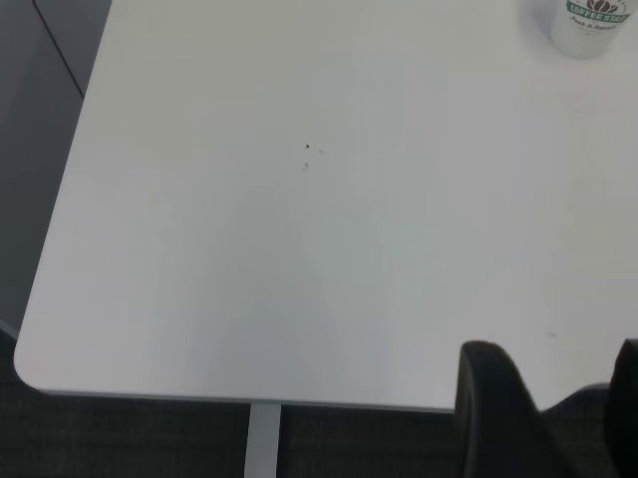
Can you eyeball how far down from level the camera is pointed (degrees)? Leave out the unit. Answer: 63
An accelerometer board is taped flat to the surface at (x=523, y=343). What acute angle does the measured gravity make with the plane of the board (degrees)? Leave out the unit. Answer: 90
